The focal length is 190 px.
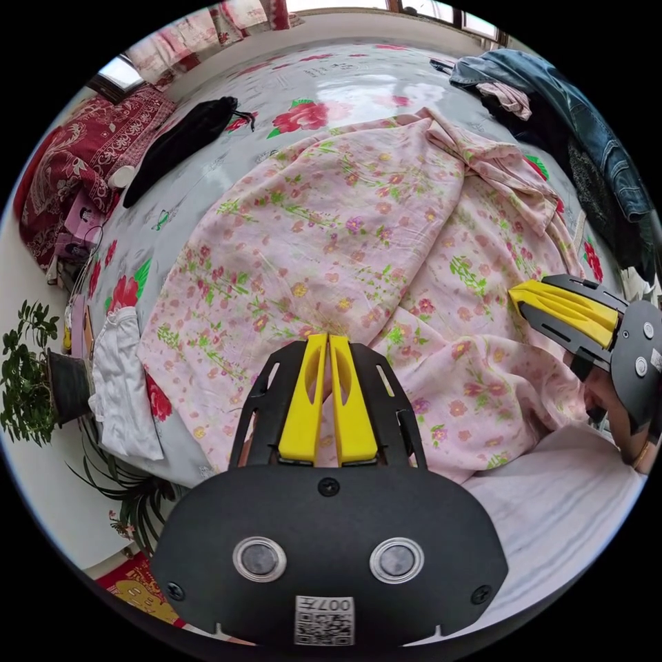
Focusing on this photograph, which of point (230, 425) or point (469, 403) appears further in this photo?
point (230, 425)

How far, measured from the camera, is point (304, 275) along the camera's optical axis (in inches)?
7.45

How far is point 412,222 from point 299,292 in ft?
0.455

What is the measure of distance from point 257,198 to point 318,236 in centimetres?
10.3

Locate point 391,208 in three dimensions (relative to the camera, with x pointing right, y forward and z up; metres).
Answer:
(0.063, 0.176, 0.137)

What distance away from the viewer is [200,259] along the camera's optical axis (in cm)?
21.1

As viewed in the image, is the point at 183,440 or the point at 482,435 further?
the point at 183,440

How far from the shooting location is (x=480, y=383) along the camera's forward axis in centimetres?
14.6

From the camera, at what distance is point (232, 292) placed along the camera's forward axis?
0.675 ft

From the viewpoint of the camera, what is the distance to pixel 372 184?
18.1cm

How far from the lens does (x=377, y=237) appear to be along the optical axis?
0.588 ft

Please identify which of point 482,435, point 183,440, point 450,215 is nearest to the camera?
point 482,435

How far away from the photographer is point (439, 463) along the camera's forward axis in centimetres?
14.6

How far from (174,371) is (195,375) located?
0.131ft

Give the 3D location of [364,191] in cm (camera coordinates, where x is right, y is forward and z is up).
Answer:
(3.6, 18.3, 16.6)

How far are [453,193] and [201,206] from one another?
1.193ft

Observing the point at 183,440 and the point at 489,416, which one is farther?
the point at 183,440

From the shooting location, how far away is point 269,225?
199mm

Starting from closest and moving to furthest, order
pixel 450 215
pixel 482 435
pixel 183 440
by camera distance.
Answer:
pixel 482 435
pixel 450 215
pixel 183 440

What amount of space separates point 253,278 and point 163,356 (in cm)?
17.7

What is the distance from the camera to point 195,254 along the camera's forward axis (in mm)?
212

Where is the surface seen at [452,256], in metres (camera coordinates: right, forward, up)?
(0.125, 0.171, 0.085)

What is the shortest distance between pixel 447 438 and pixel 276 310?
0.214 m
